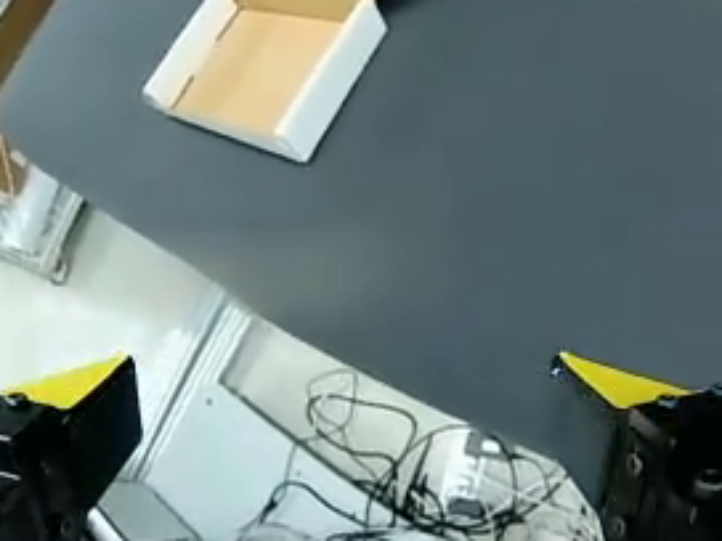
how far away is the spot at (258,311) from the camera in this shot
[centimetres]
Around 41.3cm.
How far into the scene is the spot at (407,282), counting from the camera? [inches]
Roughly 14.5in.
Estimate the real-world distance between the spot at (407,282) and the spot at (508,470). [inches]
That's roughly 30.1in.
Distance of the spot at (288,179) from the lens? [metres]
0.436m or so.
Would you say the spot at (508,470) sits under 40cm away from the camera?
Nope
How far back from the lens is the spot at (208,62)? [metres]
Estimated at 0.529m.
